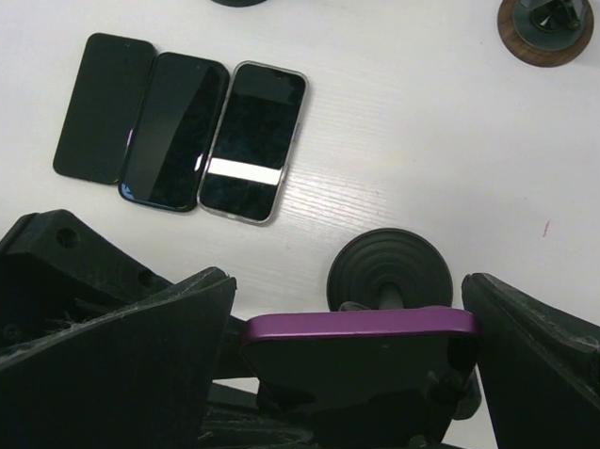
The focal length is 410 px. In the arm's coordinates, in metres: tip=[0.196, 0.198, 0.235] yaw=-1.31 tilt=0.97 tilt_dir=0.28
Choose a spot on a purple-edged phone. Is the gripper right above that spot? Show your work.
Purple-edged phone: at (354, 369)
Going straight down, the gripper lands at: (354, 268)
Offset right in the image ≈ 0.004 m
Offset up in the image ≈ -0.028 m
Image right, in the arm's axes = (cos(yaw), sin(yaw)) = (cos(-1.31), sin(-1.31)) = (0.258, -0.966)
Image up, in the arm's axes = (-sin(yaw), cos(yaw)) = (0.966, 0.258)
Move = offset right * image right + offset up * image up = 0.004 * (0.258, -0.966) + (-0.028) * (0.966, 0.258) = (-0.026, -0.011) m
Goal = tip + move = (0.196, 0.198) + (-0.026, -0.011) = (0.170, 0.187) m
Distance to move = sqrt((-0.026)^2 + (-0.011)^2) = 0.028 m
Lined up (within 0.02 m)? 0.028 >= 0.02, so no
